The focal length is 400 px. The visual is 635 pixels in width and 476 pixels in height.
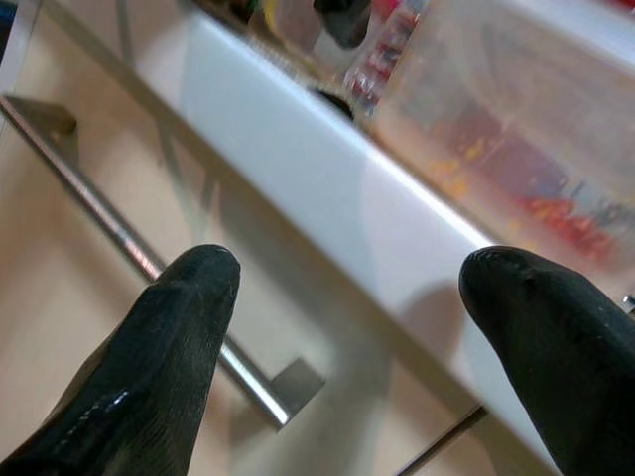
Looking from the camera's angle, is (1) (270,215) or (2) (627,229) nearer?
(2) (627,229)

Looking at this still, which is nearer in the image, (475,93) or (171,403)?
(171,403)

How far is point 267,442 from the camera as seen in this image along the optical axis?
17.4cm

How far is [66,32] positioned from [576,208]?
0.27 m

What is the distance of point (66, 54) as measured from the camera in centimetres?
23.0

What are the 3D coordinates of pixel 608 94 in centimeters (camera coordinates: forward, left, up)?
(10.4, -7.7, 3.7)

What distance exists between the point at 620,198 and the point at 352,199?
75 millimetres

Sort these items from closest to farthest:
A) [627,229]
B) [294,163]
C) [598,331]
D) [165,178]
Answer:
[598,331] < [627,229] < [294,163] < [165,178]

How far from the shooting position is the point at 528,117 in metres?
0.12

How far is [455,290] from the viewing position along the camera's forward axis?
0.12m

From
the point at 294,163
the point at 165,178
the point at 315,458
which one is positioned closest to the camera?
the point at 294,163

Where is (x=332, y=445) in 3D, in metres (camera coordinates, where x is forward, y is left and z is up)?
(0.160, -0.007, -0.086)

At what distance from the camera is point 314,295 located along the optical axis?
0.509 feet

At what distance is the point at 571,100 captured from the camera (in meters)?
0.11

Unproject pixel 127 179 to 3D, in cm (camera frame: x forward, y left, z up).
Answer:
(20.3, 9.6, 2.7)

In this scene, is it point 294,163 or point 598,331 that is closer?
point 598,331

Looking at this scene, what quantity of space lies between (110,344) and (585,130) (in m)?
0.12

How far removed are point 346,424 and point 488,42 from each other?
0.14 meters

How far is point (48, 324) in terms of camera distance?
0.814 feet

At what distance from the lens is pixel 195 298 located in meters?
0.07

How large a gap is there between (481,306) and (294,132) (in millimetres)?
84

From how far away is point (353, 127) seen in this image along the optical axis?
15.7 centimetres

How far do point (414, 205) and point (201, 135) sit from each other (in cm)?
9.1
